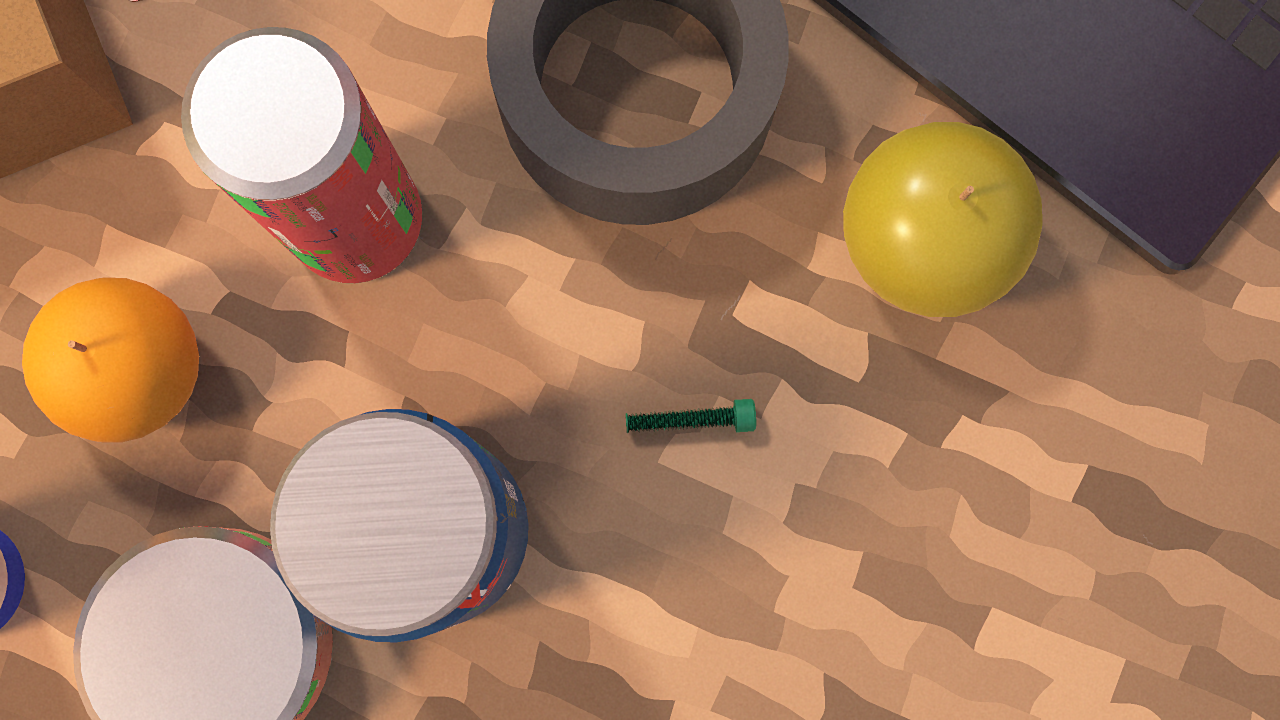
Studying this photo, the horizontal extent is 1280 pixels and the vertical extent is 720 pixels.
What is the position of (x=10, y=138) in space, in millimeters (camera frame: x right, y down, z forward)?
(-232, -82, 513)

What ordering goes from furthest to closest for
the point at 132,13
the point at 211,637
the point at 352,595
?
the point at 132,13
the point at 211,637
the point at 352,595

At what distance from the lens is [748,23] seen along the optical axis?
50.3 cm

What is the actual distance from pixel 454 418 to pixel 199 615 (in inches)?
4.55

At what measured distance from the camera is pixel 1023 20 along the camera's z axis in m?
0.54

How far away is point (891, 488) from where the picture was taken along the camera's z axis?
20.77 inches

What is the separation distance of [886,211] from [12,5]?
310mm

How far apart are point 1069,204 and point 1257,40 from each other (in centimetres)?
9.6

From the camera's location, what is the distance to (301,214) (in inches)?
16.84

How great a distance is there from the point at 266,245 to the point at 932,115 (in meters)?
0.27

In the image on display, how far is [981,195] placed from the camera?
477mm

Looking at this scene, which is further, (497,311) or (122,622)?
(497,311)

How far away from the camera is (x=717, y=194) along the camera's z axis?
0.53 m

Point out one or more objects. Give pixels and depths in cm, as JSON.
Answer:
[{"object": "bolt", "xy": [698, 418], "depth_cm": 52.2}, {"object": "can", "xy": [199, 633], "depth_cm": 48.3}]

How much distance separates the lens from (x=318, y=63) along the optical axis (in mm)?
410

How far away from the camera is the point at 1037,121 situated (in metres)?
0.54

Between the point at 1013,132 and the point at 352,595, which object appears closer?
the point at 352,595

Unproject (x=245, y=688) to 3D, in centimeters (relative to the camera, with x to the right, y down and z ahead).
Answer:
(-13.6, 11.4, 48.1)
